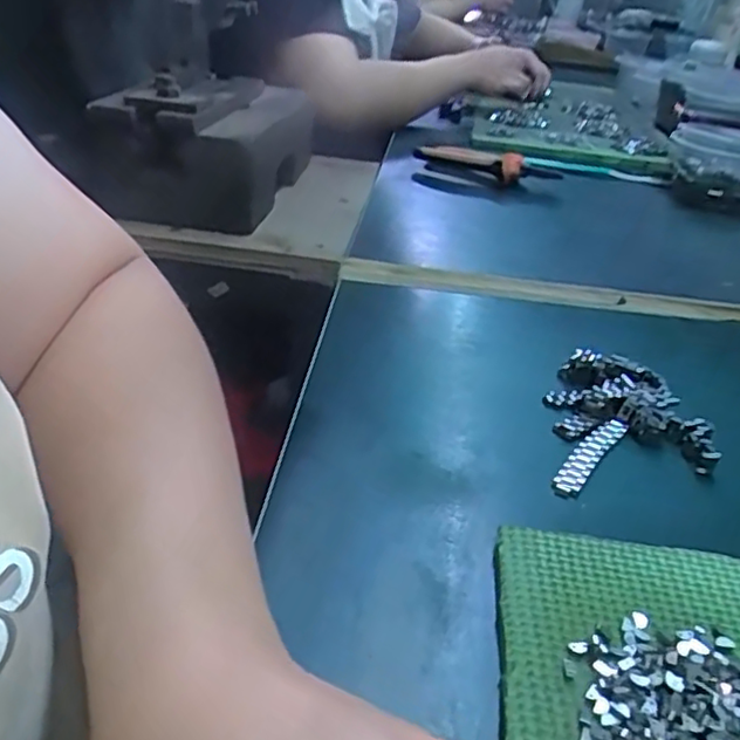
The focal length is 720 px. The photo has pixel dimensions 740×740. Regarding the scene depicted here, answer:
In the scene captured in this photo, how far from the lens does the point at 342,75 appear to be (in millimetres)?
1045

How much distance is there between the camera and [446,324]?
482 millimetres

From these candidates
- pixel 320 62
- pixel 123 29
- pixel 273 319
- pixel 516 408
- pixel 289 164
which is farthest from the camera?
pixel 320 62

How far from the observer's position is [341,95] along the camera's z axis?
1.09 m

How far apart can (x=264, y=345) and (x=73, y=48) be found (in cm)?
31.2

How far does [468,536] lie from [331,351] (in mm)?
162

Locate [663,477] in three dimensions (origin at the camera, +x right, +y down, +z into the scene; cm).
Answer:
(14.7, 5.4, 36.4)

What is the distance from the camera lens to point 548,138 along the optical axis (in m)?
1.02

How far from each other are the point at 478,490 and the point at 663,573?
85mm

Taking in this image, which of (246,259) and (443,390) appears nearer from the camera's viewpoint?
(443,390)

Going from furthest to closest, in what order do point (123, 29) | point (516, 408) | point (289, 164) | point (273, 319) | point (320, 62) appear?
1. point (320, 62)
2. point (289, 164)
3. point (123, 29)
4. point (273, 319)
5. point (516, 408)

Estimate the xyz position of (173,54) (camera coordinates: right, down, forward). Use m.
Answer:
(-0.182, -0.293, 0.673)

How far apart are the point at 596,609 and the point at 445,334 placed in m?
0.23

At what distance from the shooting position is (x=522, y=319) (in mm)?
497

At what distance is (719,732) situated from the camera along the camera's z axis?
0.728 feet

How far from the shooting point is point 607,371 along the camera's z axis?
0.42m

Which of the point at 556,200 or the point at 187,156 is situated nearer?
the point at 187,156

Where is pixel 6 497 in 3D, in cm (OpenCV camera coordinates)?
(-8.9, 3.1, 17.6)

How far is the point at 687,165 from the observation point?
0.81 meters

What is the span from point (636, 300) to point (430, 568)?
0.33m

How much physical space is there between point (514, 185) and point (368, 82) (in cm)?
36.6

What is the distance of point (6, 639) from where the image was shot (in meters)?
0.15

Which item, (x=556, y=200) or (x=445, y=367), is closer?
(x=445, y=367)
